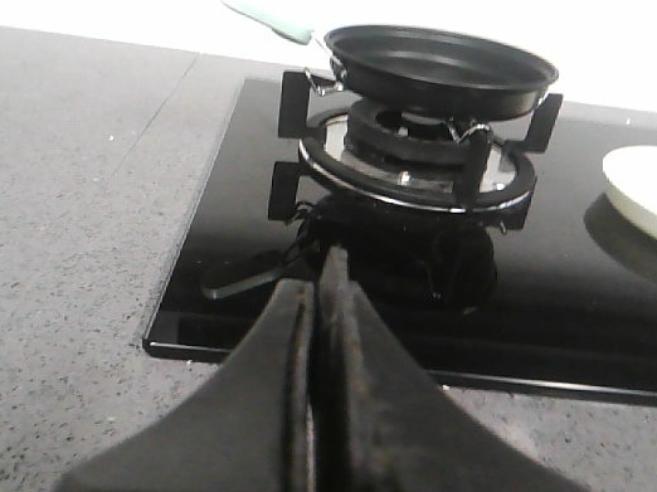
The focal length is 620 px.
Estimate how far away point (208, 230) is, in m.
0.349
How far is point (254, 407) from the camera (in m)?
0.073
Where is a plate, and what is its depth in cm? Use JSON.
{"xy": [655, 180], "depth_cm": 49.5}
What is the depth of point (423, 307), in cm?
30.6
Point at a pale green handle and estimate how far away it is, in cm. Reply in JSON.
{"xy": [293, 32], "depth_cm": 40.4}
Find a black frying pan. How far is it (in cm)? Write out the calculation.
Position in the image: (453, 91)
Endpoints: (331, 55), (545, 92)
Apparent size = sqrt((545 - 331)^2 + (92 - 55)^2) = 217 px
Real size: about 14.5 cm
Depth = focal length * real size / apparent size = 620 * 14.5 / 217 = 41.4 cm
